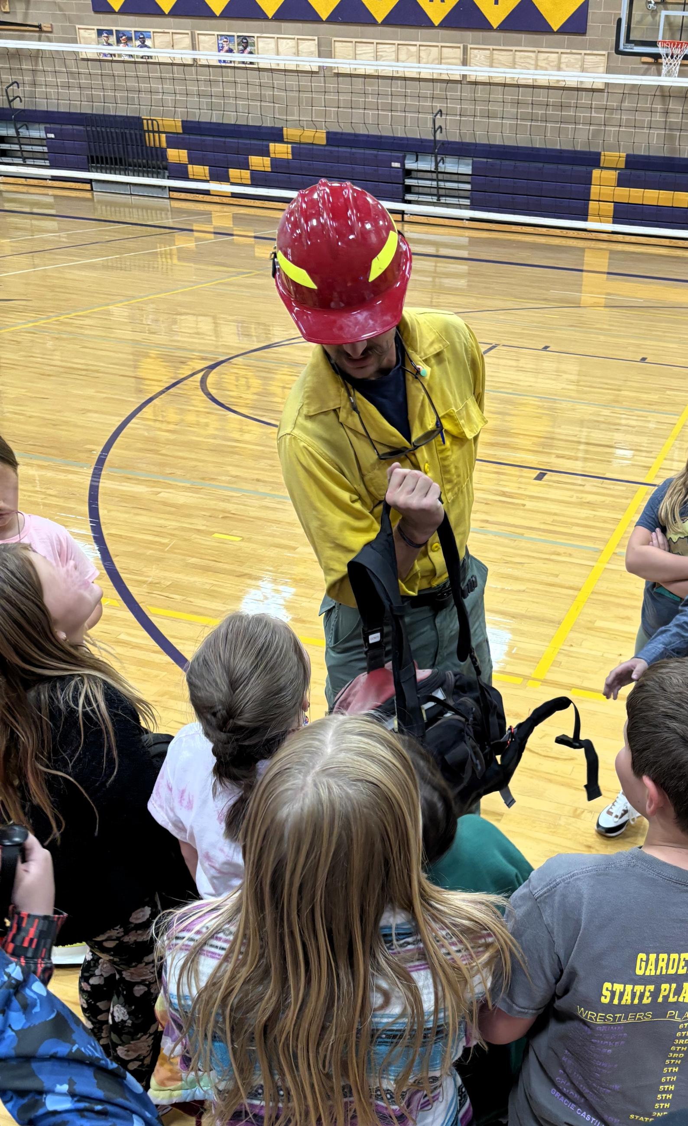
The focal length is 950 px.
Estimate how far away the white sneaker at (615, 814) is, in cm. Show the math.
Opposite edges: (597, 833), (629, 802)
Physical span across the line of sight ≈ 14.0 cm
Apparent span = √((629 - 597)² + (833 - 802)²) = 45 px
Distance = focal length × physical span / apparent span = 950 × 14.0 / 45 = 295.6 cm
